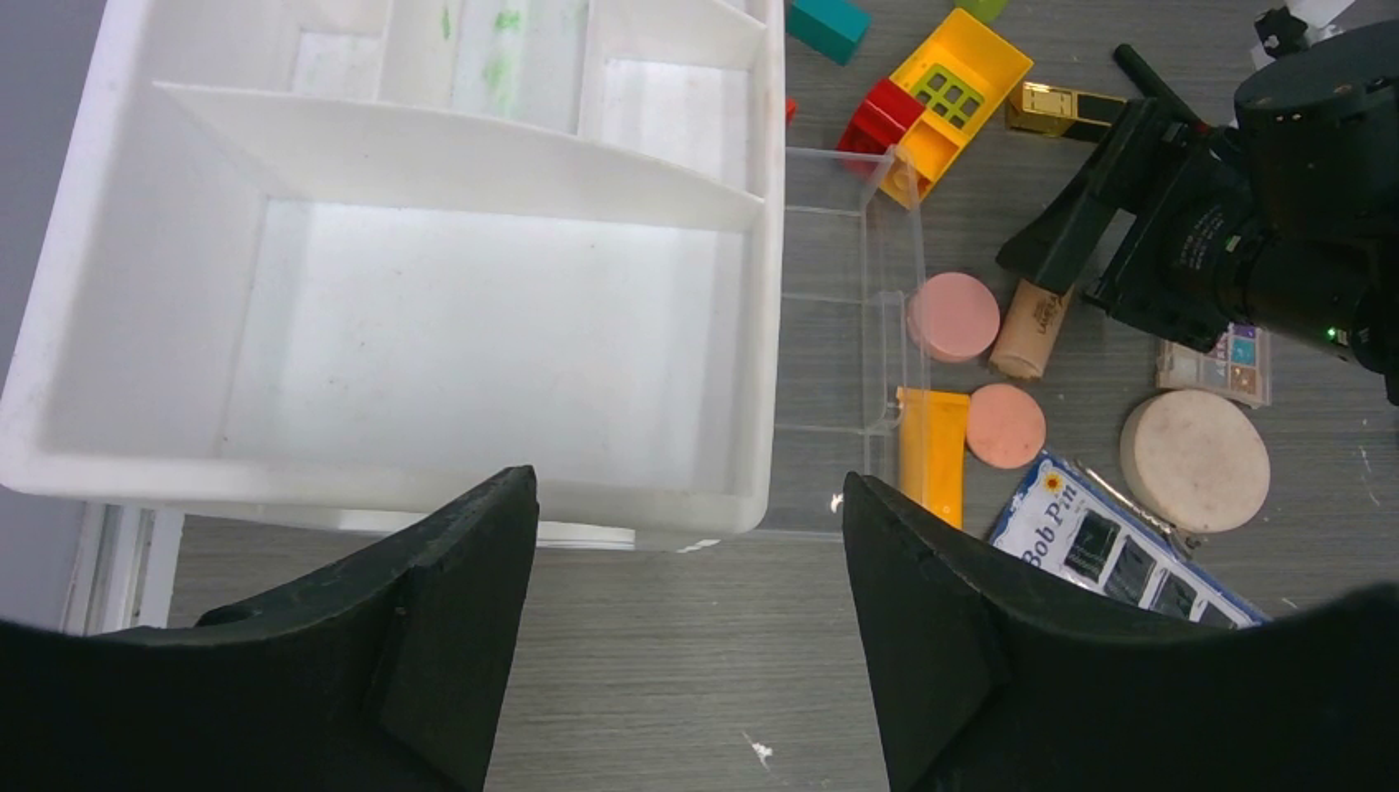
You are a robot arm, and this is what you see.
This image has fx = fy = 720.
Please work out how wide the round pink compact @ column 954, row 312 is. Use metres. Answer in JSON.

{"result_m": 0.055}

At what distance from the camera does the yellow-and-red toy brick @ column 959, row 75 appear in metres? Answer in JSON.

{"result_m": 0.491}

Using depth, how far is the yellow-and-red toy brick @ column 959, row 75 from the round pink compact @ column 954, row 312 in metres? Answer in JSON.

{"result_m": 0.180}

